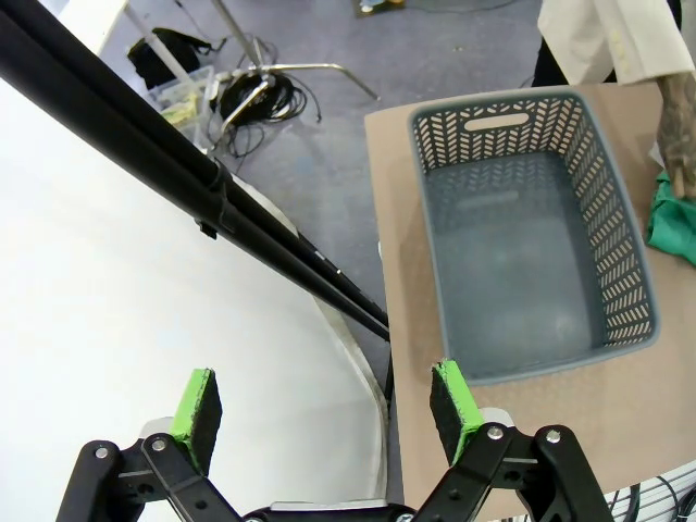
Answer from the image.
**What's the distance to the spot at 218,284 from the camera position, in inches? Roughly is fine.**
Roughly 30 inches from the viewpoint.

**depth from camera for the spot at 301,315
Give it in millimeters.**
It's roughly 1159 millimeters from the lens.

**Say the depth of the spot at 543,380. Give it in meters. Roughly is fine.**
It's about 0.42 meters away.

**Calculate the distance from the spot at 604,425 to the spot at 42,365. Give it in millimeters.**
I get 616 millimeters.

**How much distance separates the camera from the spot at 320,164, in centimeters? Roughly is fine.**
Somewhere near 164 centimeters.

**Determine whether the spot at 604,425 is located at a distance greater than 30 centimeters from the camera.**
Yes.

